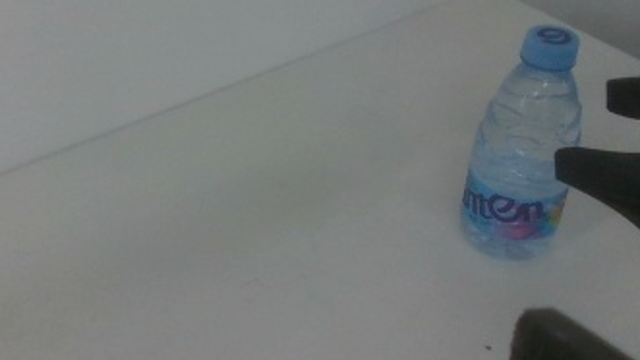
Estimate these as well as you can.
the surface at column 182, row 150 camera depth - 28in
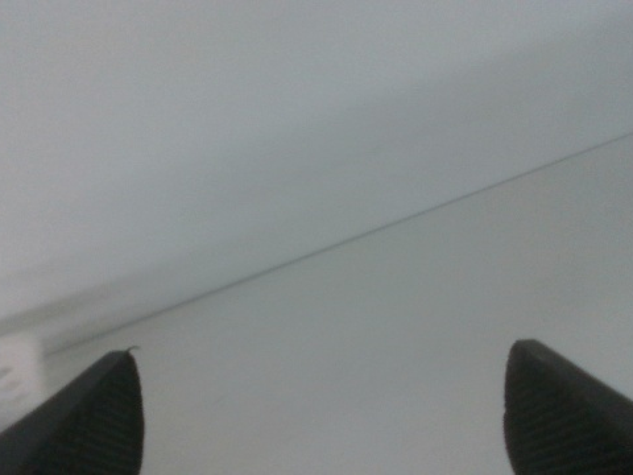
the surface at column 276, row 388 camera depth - 21in
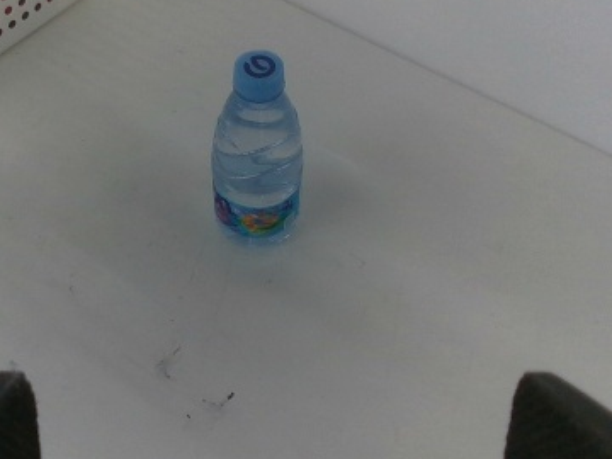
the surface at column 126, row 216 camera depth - 23in
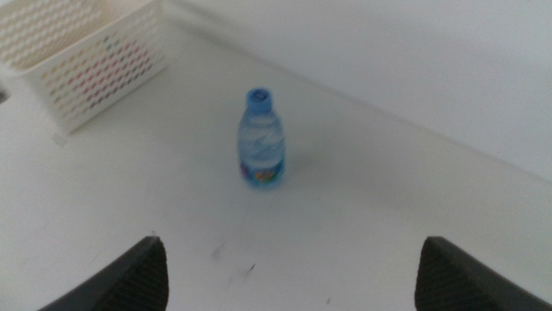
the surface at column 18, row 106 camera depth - 27in
